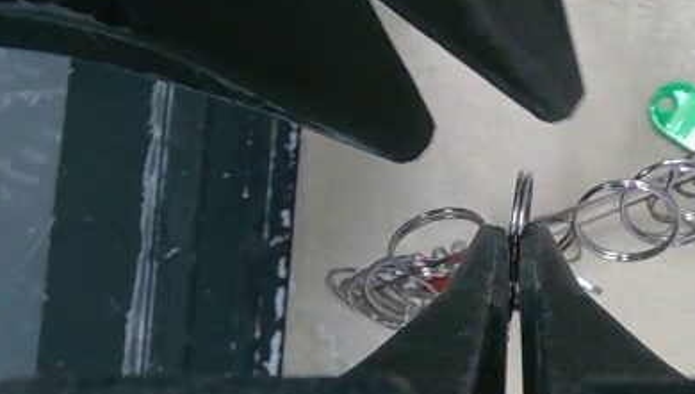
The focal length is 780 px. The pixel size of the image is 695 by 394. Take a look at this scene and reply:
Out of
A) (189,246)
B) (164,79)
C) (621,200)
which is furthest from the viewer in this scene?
(189,246)

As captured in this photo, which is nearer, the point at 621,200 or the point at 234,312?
the point at 621,200

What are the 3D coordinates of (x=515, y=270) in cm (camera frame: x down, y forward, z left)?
(1.1, 11.9, -2.6)

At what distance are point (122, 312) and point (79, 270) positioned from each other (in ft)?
0.091

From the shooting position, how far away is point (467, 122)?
312 mm

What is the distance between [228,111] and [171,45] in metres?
0.221

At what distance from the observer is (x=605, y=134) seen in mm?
290

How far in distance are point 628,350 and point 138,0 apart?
0.291 ft

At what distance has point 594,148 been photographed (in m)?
0.291

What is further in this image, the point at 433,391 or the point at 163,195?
the point at 163,195

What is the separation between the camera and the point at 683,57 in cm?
27.8

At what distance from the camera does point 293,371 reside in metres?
0.338

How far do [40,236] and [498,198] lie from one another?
20.5 cm

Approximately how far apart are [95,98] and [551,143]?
20.2 centimetres

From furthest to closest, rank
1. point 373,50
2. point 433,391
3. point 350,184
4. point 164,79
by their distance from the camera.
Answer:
point 350,184
point 373,50
point 164,79
point 433,391

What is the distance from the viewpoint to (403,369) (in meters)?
0.082

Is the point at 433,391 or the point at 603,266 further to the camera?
the point at 603,266

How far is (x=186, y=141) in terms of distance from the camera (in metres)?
0.355

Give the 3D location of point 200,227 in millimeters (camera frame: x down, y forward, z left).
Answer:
(12, 352, 60)

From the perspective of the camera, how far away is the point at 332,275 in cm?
33.0

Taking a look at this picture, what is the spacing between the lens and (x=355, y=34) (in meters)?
0.163

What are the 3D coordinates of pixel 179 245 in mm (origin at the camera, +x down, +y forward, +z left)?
(20, 355, 69)

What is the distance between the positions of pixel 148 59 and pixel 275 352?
22.0 cm
